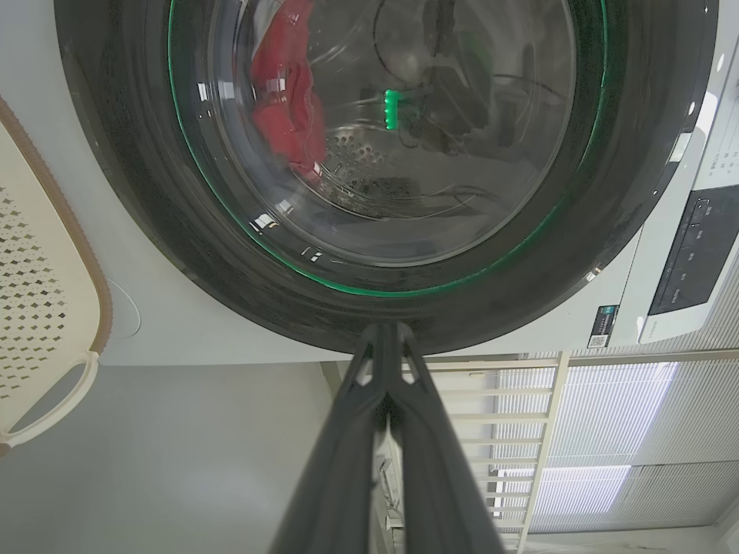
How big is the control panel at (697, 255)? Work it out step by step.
Real size ≈ 13.1 cm
Edges: (675, 310), (725, 186)
Size in pixels = sqrt((725 - 675)^2 + (310 - 186)^2) = 134 px
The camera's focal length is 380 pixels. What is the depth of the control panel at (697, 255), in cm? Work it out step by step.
Distance = focal length * real size / size in pixels = 380 * 13.1 / 134 = 37.1 cm
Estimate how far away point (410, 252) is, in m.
0.420
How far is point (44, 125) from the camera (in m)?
0.359
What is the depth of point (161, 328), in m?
0.460
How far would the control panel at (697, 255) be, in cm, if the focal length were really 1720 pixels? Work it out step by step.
Distance = focal length * real size / size in pixels = 1720 * 13.1 / 134 = 168.1 cm
